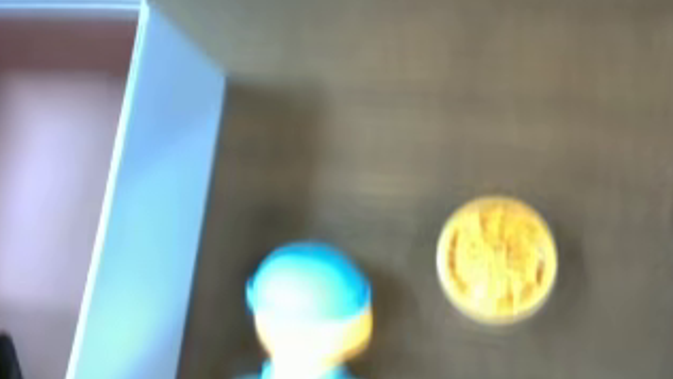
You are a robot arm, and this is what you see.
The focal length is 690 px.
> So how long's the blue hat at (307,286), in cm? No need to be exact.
5cm
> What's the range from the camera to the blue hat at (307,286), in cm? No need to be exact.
29cm
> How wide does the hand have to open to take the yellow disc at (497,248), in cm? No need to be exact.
5cm
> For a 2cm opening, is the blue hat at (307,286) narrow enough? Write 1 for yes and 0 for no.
0
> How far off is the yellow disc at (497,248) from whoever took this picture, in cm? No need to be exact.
30cm
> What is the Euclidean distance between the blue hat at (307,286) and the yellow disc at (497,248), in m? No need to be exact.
0.08m
